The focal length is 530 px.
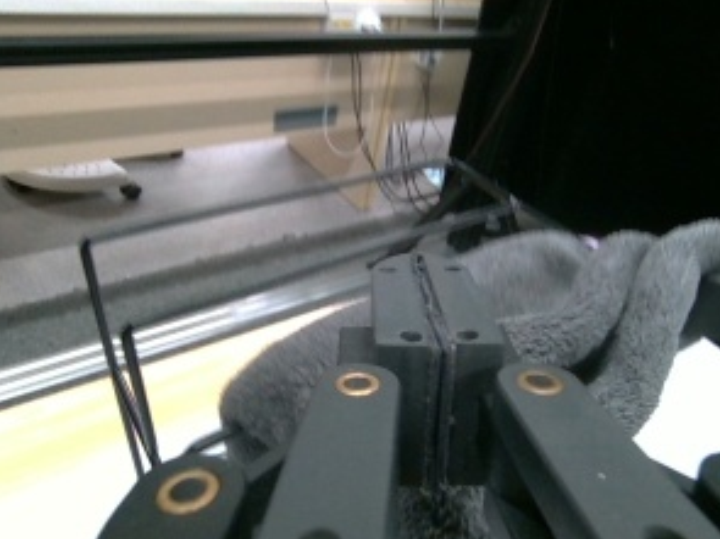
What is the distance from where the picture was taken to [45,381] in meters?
1.152

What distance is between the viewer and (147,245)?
1.546 m

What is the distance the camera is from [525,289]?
0.516 ft

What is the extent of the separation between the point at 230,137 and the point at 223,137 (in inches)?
0.85

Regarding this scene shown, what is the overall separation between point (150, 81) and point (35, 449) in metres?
1.061

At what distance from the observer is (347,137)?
1717 mm

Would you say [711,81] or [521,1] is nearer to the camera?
[711,81]

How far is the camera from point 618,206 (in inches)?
58.95

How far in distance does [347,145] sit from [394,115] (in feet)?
0.590

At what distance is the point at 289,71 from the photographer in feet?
4.739

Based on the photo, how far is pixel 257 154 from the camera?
2103 mm

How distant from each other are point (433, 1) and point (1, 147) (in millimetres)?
1199

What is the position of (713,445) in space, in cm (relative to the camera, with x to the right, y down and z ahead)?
(34.3, 17.0, 51.0)

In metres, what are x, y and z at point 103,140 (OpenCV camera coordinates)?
(-0.620, -0.313, 1.267)

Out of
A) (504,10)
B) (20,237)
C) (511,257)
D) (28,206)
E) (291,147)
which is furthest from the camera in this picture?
(291,147)

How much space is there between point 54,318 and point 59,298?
6.6cm

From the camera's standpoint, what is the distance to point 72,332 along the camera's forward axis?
49.75 inches

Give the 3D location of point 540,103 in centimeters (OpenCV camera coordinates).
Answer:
(51.2, -47.1, 149.4)

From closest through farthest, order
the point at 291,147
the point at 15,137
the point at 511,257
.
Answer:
the point at 511,257, the point at 15,137, the point at 291,147

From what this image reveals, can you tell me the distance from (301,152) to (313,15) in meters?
0.802

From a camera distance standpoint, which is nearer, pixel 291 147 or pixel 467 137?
pixel 467 137

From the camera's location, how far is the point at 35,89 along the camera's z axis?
1.128 metres

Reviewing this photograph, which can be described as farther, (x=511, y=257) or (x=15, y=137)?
(x=15, y=137)
